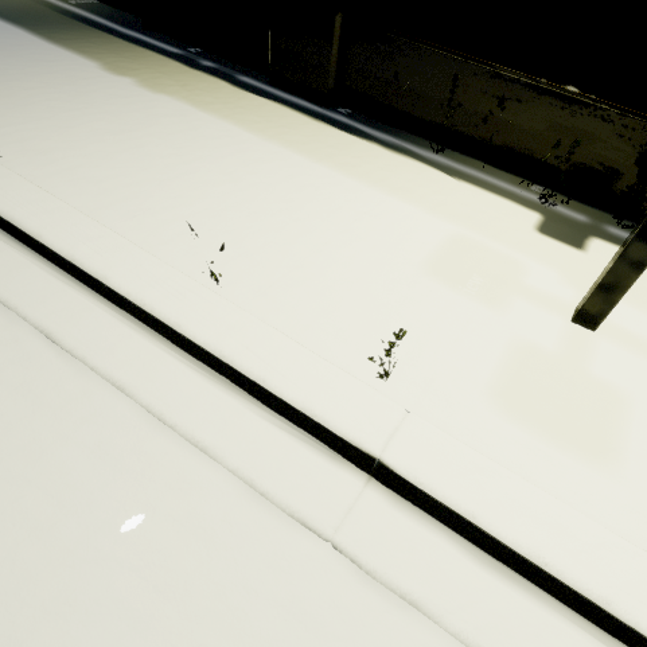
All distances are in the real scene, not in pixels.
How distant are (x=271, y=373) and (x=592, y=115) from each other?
159 inches

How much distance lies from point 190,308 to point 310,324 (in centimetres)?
74

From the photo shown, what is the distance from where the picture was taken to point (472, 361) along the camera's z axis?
8.89 feet

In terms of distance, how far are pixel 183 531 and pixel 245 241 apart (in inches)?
79.3

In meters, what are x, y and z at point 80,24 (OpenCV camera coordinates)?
(-3.43, -4.24, 6.40)

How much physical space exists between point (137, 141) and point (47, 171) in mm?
873

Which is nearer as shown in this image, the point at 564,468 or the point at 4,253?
the point at 564,468

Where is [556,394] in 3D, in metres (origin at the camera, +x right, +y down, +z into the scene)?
(1.46, 0.45, 2.58)

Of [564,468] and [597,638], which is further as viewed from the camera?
[564,468]

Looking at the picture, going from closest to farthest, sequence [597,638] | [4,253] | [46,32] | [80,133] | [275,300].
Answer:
[597,638] < [275,300] < [4,253] < [80,133] < [46,32]

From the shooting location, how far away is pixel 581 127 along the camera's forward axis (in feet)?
13.5

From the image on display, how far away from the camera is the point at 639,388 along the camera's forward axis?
2.70 meters

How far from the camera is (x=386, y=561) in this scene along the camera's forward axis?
2.03m

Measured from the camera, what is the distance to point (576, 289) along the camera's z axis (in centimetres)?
337

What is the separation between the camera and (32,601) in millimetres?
1888

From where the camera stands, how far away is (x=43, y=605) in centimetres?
188

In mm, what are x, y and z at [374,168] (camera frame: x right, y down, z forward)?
(539, -1590, 4400)

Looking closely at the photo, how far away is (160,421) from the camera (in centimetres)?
251

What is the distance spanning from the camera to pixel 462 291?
319 centimetres

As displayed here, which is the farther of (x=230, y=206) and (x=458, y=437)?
(x=230, y=206)

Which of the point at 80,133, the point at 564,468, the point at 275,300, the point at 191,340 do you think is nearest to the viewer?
the point at 564,468

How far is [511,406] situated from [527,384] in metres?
0.25

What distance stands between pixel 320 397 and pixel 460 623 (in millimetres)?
1226
